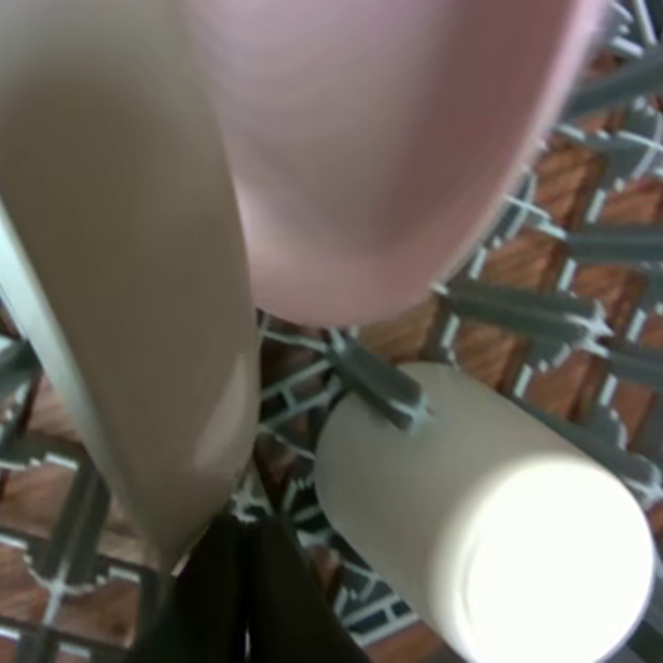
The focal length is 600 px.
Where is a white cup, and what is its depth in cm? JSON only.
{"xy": [498, 527], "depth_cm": 13.7}
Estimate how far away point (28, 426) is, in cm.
22.9
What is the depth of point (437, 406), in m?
0.177
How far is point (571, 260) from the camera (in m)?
0.235
